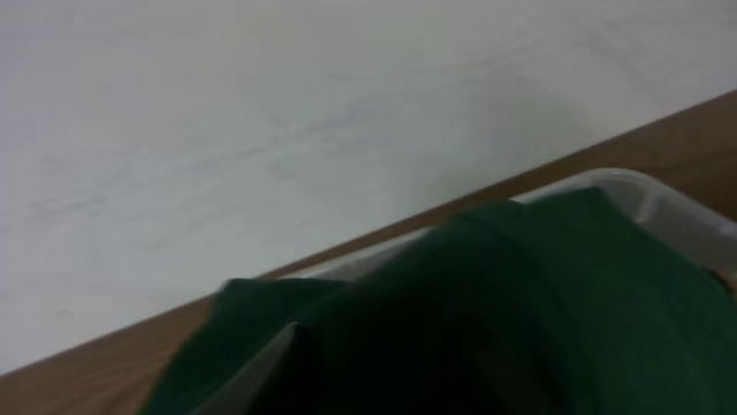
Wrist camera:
what is distance of the spot at pixel [210, 253] to the camera 38.2 centimeters
Depth estimate for the spot at pixel [692, 32], please. 46.7 centimeters
For this photo, is the spot at pixel [451, 114] or the spot at pixel [249, 80] closer to the camera? the spot at pixel [249, 80]
Estimate depth: the spot at pixel [55, 126]. 28.1 centimeters
what is distance of the spot at pixel [384, 115] to the camera 37.4 centimeters
how far away is the spot at pixel [114, 359] from the camera in this shot 34.9 centimeters
So how far is the spot at pixel [114, 359] from the spot at pixel [451, 114]? 41.2 centimeters
Quick check: how far is the spot at pixel [692, 32] from the spot at pixel [249, 80]? 54.2 centimeters
